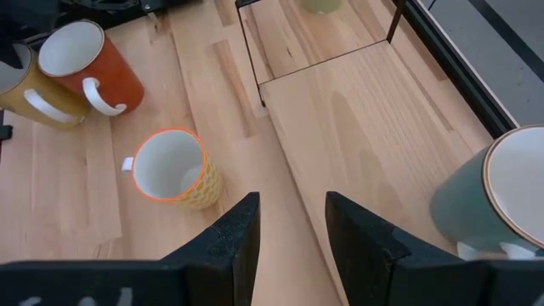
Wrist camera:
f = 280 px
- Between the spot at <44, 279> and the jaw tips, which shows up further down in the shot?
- In the shot, the spot at <44, 279> appears further down.
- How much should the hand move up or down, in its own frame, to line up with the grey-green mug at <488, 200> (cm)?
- It's 4.2 centimetres down in the gripper's frame.
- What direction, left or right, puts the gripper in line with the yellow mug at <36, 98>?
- Left, I think.
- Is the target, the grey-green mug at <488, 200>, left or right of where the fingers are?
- That's right.
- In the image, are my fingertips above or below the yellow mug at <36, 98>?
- The fingertips appear below the yellow mug at <36, 98> in the image.
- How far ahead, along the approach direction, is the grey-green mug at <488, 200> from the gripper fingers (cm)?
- Approx. 7.5 centimetres.
